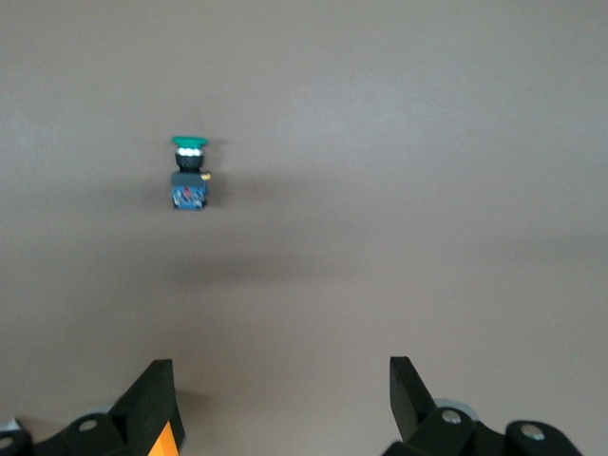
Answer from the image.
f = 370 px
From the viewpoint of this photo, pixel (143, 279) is 0.449 metres away.
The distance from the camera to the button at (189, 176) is 0.400 metres.
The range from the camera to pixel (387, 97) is 0.407 metres.
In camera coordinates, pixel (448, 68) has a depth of 0.401 metres.
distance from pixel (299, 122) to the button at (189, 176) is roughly 0.136 metres
